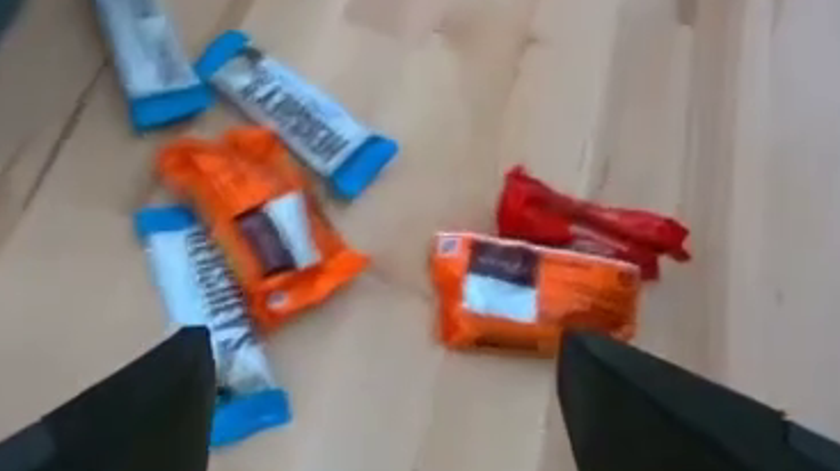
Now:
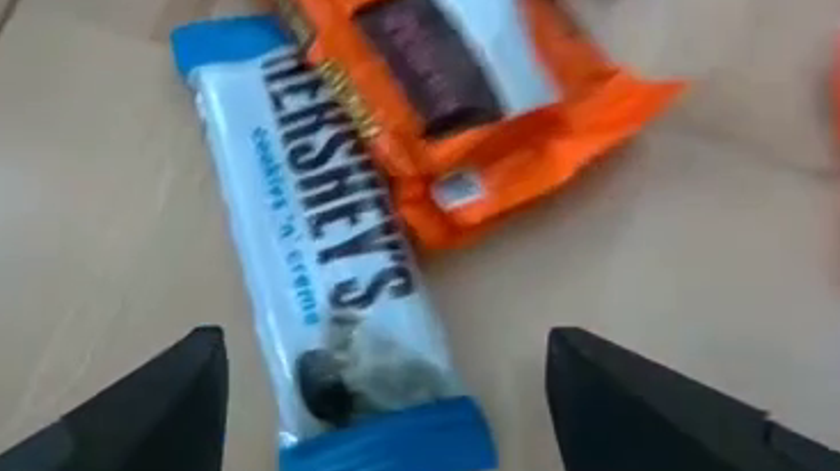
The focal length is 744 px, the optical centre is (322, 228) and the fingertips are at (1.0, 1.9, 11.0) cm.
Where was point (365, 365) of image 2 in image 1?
[236, 376]
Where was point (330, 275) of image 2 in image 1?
[219, 336]
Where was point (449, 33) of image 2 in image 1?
[274, 230]
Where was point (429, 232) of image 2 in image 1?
[264, 318]
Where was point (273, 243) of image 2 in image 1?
[193, 320]
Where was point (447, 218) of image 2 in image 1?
[272, 312]
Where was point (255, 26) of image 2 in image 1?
[180, 213]
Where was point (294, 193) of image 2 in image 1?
[202, 298]
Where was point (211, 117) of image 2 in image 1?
[157, 259]
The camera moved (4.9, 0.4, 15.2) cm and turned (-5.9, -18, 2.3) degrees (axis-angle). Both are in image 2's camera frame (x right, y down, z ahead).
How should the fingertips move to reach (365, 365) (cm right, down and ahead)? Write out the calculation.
In image 1: (236, 376)
Lens distortion: small
With the camera's turn undone = (236, 376) rotated by (5.9, 18, -2.3) degrees = (476, 297)
Shift in x = 476 - 365 = 111 px
Pixels from centre = 476 - 322 = 154 px
Depth = (focal length * move right - pixels from centre * move ahead) / shift = (744 * 4.9 - 154 * 15.2) / 111 = (3645.6 - 2340.8) / 111 = 1304.8 / 111 = 11.8 cm
Right of the camera = (x - centre x) * depth / focal length = (365 - 322) * 11.8 / 744 = 0.7 cm
Down from the camera = (y - centre y) * depth / focal length = (365 - 228) * 11.8 / 744 = 2.2 cm
Offset = (right, down, depth) - fingertips = (0.7, 2.2, 11.8) - (1.0, 1.9, 11.0) = (-0.3, 0.3, 0.8) cm
Would closing now pinch that exact spot? maybe
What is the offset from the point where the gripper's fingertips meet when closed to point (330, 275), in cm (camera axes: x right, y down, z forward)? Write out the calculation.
In image 1: (219, 336)
Lens distortion: small
With the camera's turn undone = (219, 336) rotated by (5.9, 18, -2.3) degrees = (458, 258)
Shift in x = 458 - 330 = 128 px
Pixels from centre = 458 - 322 = 136 px
Depth = (focal length * move right - pixels from centre * move ahead) / shift = (744 * 4.9 - 136 * 15.2) / 128 = (3645.6 - 2067.2) / 128 = 1578.4 / 128 = 12.3 cm
Right of the camera = (x - centre x) * depth / focal length = (330 - 322) * 12.3 / 744 = 0.1 cm
Down from the camera = (y - centre y) * depth / focal length = (275 - 228) * 12.3 / 744 = 0.8 cm
Offset = (right, down, depth) - fingertips = (0.1, 0.8, 12.3) - (1.0, 1.9, 11.0) = (-0.9, -1.1, 1.3) cm
Would closing now pinch that exact spot? no
